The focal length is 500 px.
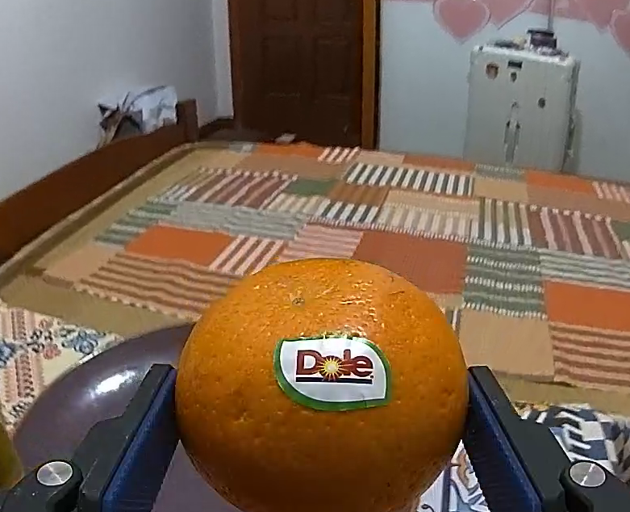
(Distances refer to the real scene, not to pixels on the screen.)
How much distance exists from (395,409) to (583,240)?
90.3 cm

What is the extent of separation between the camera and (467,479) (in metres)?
0.21

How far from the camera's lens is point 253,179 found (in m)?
1.12

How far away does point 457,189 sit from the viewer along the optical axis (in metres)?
1.05

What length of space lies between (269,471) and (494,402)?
4.6cm

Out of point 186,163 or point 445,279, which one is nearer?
point 445,279

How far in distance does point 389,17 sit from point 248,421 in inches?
81.53

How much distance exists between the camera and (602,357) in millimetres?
557

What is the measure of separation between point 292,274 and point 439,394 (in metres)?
0.04

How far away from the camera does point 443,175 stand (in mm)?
1136

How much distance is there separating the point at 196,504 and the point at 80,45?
193.3 centimetres

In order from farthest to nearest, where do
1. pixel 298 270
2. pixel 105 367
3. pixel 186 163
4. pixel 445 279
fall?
pixel 186 163 > pixel 445 279 > pixel 105 367 > pixel 298 270

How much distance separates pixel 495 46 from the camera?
59.93 inches

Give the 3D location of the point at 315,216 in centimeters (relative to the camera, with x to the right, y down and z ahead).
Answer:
(0.0, -7.5, 94.3)

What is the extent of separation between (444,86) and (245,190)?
48.48 inches

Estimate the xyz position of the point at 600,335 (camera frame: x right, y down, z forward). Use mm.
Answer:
(388, 109, 595)

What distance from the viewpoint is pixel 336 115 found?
2707mm

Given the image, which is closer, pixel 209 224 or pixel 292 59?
pixel 209 224

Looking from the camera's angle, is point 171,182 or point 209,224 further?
point 171,182

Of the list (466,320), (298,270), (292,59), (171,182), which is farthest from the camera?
(292,59)

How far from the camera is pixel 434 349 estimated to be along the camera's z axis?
95mm

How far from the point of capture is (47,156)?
5.282 feet

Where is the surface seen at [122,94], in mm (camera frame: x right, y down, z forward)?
(-843, -706, 1991)
